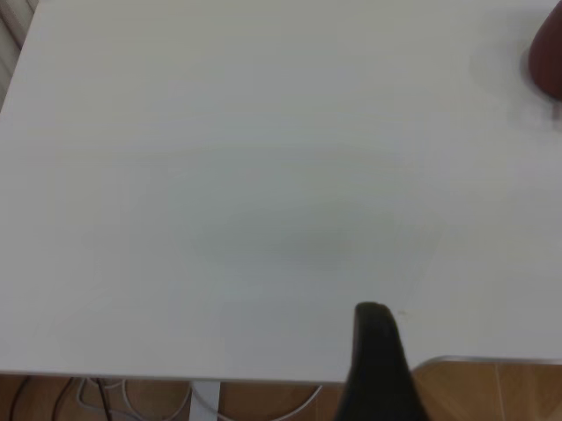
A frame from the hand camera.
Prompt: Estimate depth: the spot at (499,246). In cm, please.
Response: ~48.5 cm

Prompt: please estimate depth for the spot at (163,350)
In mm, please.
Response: ~448 mm

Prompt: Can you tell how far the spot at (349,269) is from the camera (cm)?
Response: ~47.8 cm

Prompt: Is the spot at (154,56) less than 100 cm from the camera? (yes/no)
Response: Yes

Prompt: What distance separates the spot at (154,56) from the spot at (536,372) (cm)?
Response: ~86.5 cm

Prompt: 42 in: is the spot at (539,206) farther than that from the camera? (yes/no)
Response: No

